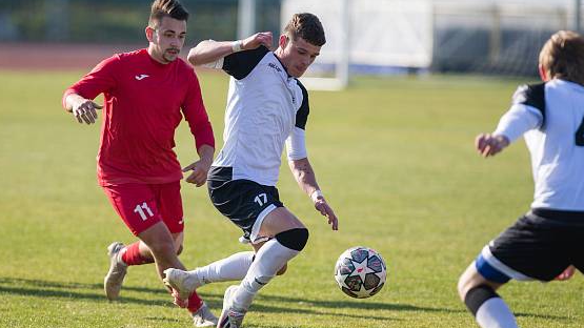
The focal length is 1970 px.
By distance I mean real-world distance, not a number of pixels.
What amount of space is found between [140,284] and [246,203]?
4373mm

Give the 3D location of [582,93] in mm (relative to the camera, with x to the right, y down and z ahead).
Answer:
(1471, -360, 9977)

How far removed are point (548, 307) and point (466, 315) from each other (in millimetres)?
923

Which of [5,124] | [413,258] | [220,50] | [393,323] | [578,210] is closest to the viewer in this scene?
[578,210]

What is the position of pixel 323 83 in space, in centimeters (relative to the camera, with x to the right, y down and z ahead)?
(116, -295, 7232)

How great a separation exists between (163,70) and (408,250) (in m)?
7.16

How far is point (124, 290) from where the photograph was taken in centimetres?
1575

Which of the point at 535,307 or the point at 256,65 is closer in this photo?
the point at 256,65

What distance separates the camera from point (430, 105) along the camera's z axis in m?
58.5

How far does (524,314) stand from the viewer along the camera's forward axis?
14.6m

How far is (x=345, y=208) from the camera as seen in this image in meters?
25.2

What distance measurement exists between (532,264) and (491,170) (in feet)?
75.4

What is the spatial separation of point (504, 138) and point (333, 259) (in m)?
9.64

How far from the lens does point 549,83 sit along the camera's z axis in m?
10.0

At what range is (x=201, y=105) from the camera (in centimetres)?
1348

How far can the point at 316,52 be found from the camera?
1228 cm

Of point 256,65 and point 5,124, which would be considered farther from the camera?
point 5,124

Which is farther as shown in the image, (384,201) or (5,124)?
(5,124)

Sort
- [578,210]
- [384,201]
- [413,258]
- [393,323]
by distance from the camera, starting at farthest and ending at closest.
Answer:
[384,201]
[413,258]
[393,323]
[578,210]

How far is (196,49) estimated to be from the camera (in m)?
12.0

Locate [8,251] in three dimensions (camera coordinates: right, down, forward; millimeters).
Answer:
(-2678, 831, 18640)

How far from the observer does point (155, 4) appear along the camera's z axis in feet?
42.8

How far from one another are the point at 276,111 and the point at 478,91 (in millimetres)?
57000
